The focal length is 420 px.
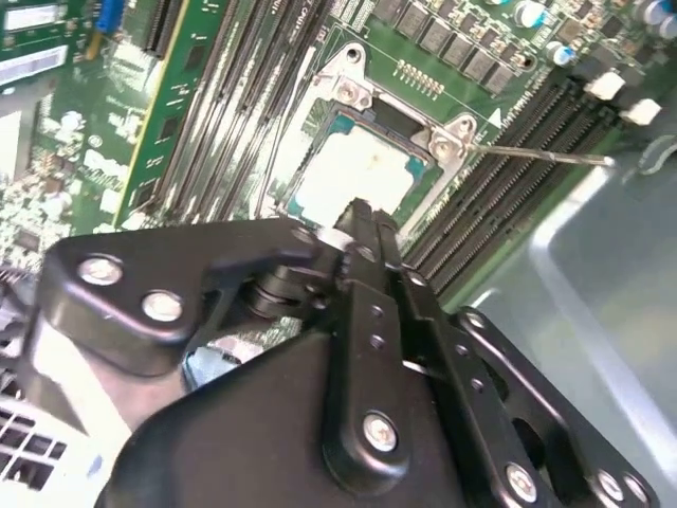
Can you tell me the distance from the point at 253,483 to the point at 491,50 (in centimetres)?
16.9

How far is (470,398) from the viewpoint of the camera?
0.258 ft

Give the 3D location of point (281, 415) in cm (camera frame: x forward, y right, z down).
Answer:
(6.5, -0.8, 2.5)

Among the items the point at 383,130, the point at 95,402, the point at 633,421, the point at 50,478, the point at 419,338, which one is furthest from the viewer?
the point at 50,478

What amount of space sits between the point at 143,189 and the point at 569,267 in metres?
0.187

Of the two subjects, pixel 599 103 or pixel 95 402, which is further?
pixel 599 103

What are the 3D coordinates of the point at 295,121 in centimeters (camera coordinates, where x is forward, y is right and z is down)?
(17.8, -1.7, -5.6)

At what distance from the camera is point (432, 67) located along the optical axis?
0.166 metres

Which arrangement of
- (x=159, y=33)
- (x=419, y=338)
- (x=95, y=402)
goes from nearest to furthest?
(x=95, y=402)
(x=419, y=338)
(x=159, y=33)

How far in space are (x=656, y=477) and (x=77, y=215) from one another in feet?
0.830

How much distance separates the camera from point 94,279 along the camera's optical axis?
66 mm

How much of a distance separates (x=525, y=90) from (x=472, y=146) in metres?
0.030

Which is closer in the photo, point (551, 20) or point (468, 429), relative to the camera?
point (468, 429)

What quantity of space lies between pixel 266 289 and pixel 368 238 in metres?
0.042

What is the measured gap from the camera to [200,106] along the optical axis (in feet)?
0.570

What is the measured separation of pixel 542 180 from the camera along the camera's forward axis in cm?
19.2

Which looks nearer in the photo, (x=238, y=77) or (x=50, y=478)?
(x=238, y=77)

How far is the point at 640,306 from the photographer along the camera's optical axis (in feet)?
0.484

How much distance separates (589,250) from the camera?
179 millimetres

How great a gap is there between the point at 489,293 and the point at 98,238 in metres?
0.194

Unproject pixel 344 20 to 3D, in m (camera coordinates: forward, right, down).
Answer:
(0.157, 0.003, -0.087)

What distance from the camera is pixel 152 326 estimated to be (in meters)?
0.064

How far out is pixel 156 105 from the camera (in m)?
0.145
